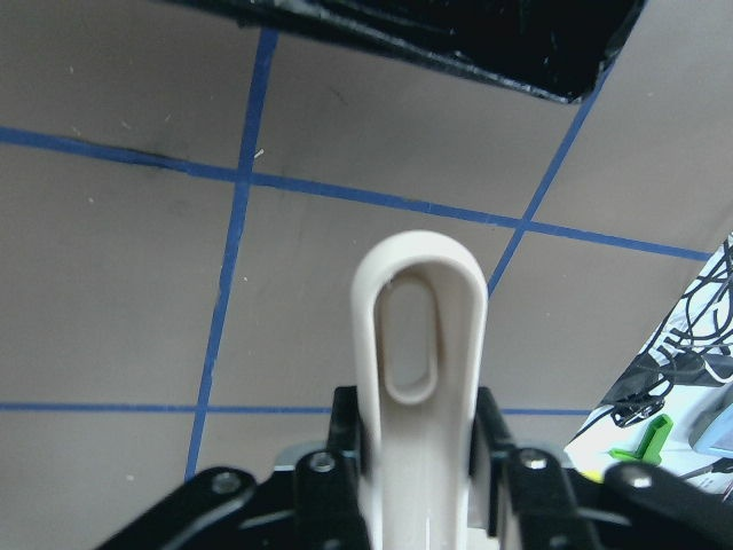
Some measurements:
Estimate the distance between the camera and point (480,499). Use cm. Round it.
=> 13 cm
Need to know if point (536,197) is further from the camera than point (376,126).
=> yes
How far is point (53,446) from me, looking through this camera? Use cm. Round it.
=> 49 cm
Point (415,155) — depth? Use cm. Round it.
=> 40 cm
How far apart are point (480,499) and point (53,446) in real space, point to point? Use cm. Round it.
=> 49 cm
What depth would a depth sensor at the camera report for point (189,185)? Use cm. Round it.
=> 37 cm
how far away is point (108,210) from the camera in this shot
Use cm. Round it.
=> 37 cm
